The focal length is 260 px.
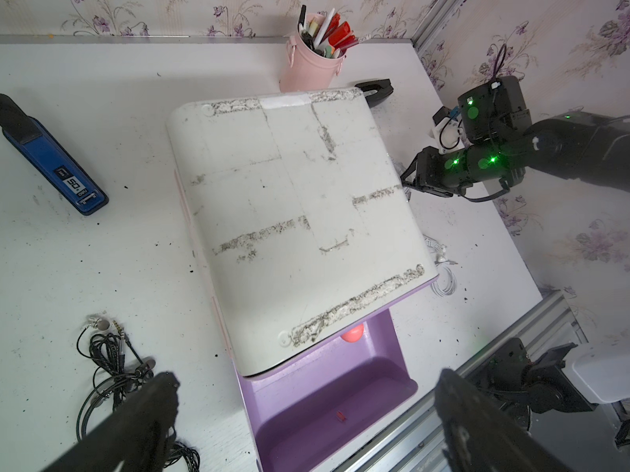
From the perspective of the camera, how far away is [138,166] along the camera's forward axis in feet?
1.273

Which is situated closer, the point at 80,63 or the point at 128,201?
the point at 128,201

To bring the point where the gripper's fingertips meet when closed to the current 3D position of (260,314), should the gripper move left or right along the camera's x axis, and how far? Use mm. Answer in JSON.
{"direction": "left", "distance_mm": 34}

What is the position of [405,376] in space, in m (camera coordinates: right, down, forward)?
(0.113, 0.164, 0.338)

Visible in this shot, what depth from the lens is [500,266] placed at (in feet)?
2.043

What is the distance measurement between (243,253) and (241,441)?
0.959 feet

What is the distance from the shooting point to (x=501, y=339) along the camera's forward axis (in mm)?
563

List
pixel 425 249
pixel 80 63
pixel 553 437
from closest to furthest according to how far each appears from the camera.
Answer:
1. pixel 425 249
2. pixel 80 63
3. pixel 553 437

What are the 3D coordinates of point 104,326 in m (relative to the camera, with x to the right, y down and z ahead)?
(-0.262, 0.105, 0.321)

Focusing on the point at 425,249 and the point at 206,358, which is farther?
the point at 206,358

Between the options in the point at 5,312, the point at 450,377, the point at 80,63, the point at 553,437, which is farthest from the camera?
the point at 553,437

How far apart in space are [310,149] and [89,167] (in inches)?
13.58

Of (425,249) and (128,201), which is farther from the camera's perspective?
(128,201)

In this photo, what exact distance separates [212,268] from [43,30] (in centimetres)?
52.9

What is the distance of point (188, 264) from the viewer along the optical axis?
0.378 metres

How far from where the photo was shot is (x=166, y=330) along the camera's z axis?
1.138ft

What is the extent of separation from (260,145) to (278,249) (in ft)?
0.262

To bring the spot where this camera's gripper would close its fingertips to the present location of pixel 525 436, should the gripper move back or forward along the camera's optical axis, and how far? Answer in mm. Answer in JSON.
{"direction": "back", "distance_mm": 29}

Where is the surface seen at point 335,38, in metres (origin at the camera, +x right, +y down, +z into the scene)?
(0.034, -0.320, 0.454)

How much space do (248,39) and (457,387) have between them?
26.17 inches

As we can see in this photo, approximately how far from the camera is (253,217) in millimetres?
193

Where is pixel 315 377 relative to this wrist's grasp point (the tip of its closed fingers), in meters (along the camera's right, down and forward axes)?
(0.004, 0.134, 0.274)

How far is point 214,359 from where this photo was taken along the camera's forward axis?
0.358m

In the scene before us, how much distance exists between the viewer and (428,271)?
0.804 feet

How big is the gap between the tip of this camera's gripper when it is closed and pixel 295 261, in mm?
107

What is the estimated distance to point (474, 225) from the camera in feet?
2.066

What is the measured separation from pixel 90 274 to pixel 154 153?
0.605ft
